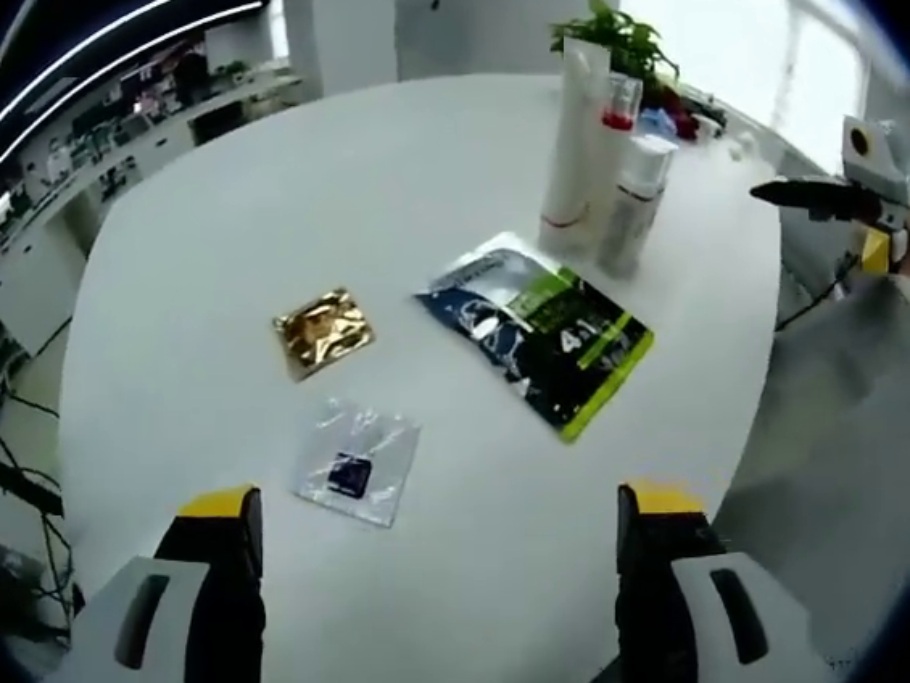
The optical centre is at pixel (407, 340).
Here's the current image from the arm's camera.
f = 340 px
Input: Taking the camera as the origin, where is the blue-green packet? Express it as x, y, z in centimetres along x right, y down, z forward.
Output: (7.9, -1.2, 22.6)
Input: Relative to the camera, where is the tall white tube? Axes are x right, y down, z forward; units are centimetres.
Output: (10.4, -14.0, 20.0)
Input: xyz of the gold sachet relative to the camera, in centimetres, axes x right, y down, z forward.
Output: (-7.7, -1.1, 23.8)
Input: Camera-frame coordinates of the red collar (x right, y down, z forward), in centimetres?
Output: (14.9, -17.8, 19.8)
